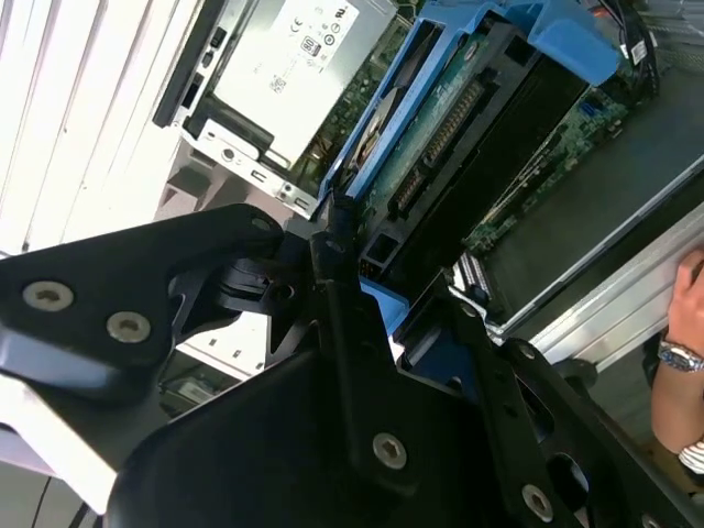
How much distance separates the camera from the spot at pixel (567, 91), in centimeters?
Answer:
10.9 centimeters, roughly.
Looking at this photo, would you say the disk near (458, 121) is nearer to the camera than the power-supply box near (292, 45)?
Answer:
yep
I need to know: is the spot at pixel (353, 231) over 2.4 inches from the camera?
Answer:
yep
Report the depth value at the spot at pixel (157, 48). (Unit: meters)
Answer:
Depth: 0.441 meters.
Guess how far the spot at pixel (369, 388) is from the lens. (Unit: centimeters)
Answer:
Close to 7.6 centimeters.
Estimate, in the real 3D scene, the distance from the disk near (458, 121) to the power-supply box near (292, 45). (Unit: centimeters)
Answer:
Roughly 21.4 centimeters.
